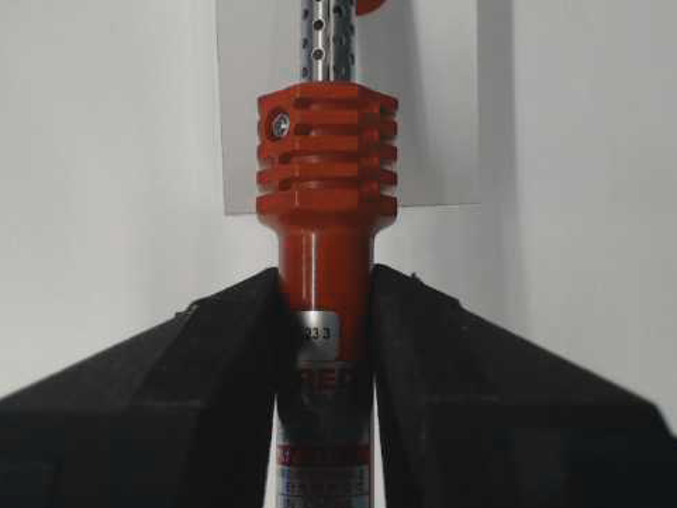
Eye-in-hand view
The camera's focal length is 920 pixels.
(1) For point <501, 317> and point <328, 363>, which is farther from the camera?
(1) point <328, 363>
(2) point <501, 317>
Solution: (2) point <501, 317>
(2) depth of point <425, 377>
(1) 91 mm
(2) 140 mm
Solution: (1) 91 mm
(3) Estimate how far from the lens point <55, 331> is.
(1) 204 mm
(2) 391 mm
Solution: (1) 204 mm
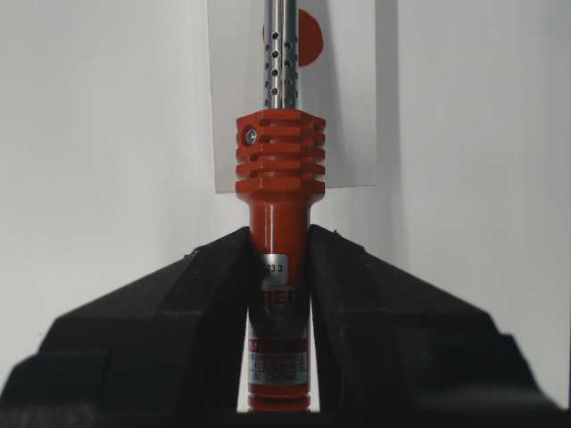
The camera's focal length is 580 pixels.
(4) For point <544, 344> and point <70, 51>, which is farther from the camera?
(1) point <544, 344>
(2) point <70, 51>
Solution: (1) point <544, 344>
(5) depth of point <34, 283>
(1) 402 mm
(2) 202 mm
Solution: (2) 202 mm
(6) Estimate how far from the lens point <357, 272> is.
(1) 104 mm
(2) 50 mm
(3) 11 mm
(4) 24 mm
Solution: (1) 104 mm
